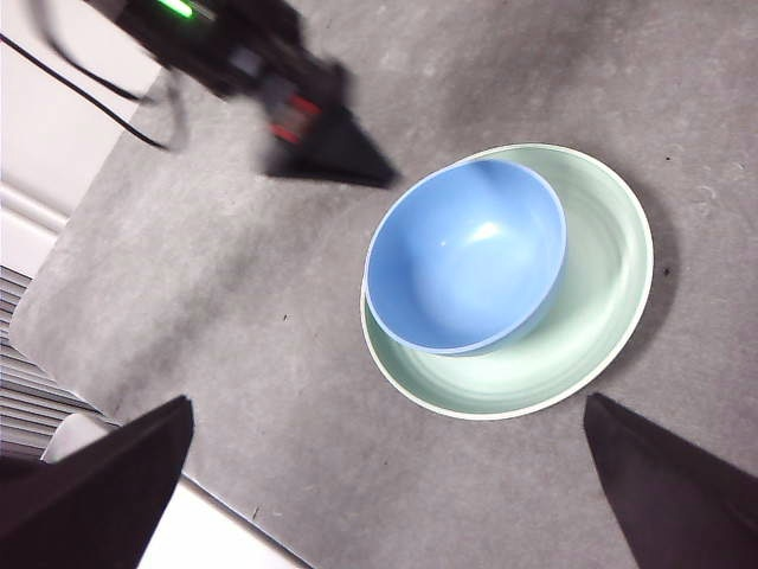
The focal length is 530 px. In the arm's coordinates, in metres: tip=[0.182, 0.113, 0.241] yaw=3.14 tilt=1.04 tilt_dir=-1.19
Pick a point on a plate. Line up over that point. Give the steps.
Plate: pixel (516, 379)
Going straight down, the gripper lands at: (612, 531)
Error right in the picture ≈ -0.036 m
Error up in the picture ≈ 0.087 m
Picture right, in the arm's axes = (cos(yaw), sin(yaw)) = (cos(3.14), sin(3.14)) = (-1.000, 0.002)
Picture up, in the arm's axes = (-sin(yaw), cos(yaw)) = (-0.002, -1.000)
Move = error right × picture right + error up × picture up = -0.036 × (-1.000, 0.002) + 0.087 × (-0.002, -1.000) = (0.036, -0.087) m
New position = tip + move = (0.182, 0.113) + (0.036, -0.087) = (0.218, 0.026) m
Distance to move = √(0.036² + (-0.087)²) = 0.094 m
Lined up before moving (within 0.02 m)? 0.094 ≥ 0.02, so no
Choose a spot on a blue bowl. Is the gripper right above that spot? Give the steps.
Blue bowl: pixel (464, 261)
Going straight down, the gripper lands at: (612, 531)
Error right in the picture ≈ -0.061 m
Error up in the picture ≈ 0.182 m
Picture right, in the arm's axes = (cos(yaw), sin(yaw)) = (cos(3.14), sin(3.14)) = (-1.000, 0.002)
Picture up, in the arm's axes = (-sin(yaw), cos(yaw)) = (-0.002, -1.000)
Move = error right × picture right + error up × picture up = -0.061 × (-1.000, 0.002) + 0.182 × (-0.002, -1.000) = (0.061, -0.182) m
New position = tip + move = (0.182, 0.113) + (0.061, -0.182) = (0.243, -0.069) m
Distance to move = √(0.061² + (-0.182)²) = 0.192 m
Lined up (within 0.02 m)? 0.192 ≥ 0.02, so no
